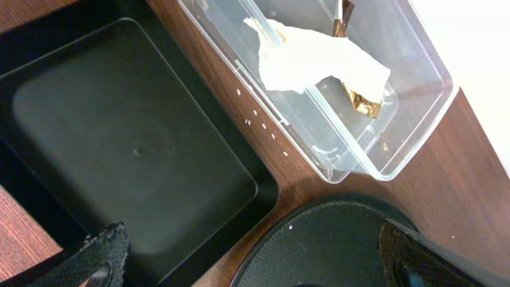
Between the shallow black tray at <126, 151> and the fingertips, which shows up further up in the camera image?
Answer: the shallow black tray at <126, 151>
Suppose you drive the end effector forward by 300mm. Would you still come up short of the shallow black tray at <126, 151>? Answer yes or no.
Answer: no
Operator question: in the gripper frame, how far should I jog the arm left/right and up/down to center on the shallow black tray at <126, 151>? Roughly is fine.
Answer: 5in left and 2in down
